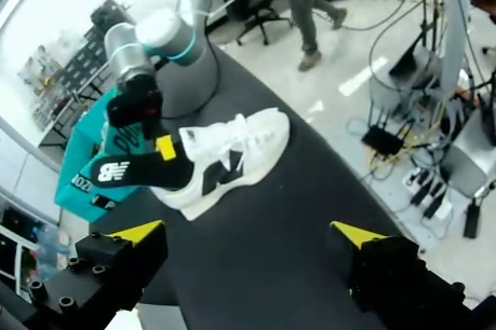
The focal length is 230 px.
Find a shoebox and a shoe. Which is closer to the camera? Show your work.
Shoebox: pixel (92, 140), depth ≈ 81.4 cm
Shoe: pixel (233, 153), depth ≈ 39.5 cm
Comparison: 39.5 < 81.4
Answer: shoe
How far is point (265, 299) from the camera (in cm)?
28.8
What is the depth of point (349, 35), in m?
1.795
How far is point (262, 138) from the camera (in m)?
0.397
